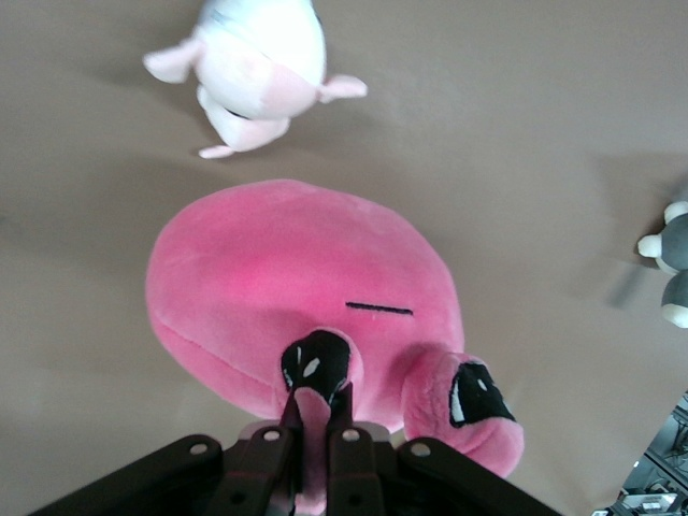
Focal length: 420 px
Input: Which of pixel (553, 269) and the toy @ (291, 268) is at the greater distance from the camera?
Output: Pixel (553, 269).
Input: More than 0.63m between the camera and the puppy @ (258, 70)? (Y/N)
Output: N.
